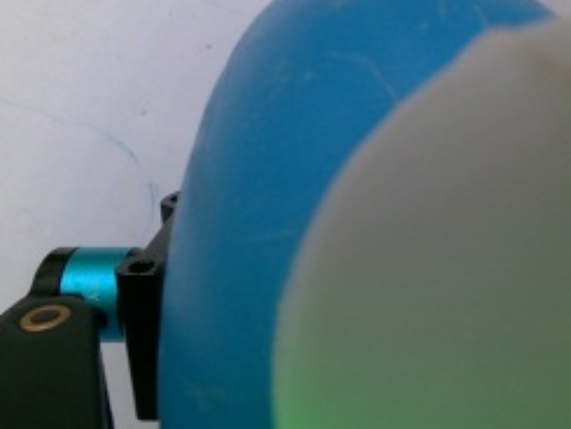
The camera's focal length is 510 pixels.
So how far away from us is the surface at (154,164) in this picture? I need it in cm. about 20.7cm
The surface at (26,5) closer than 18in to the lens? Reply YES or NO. YES
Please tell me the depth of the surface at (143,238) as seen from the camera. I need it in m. about 0.200m
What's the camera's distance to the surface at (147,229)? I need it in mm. about 201mm
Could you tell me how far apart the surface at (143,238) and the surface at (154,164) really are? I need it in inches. about 1.2in
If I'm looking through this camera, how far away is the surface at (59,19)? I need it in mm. about 217mm
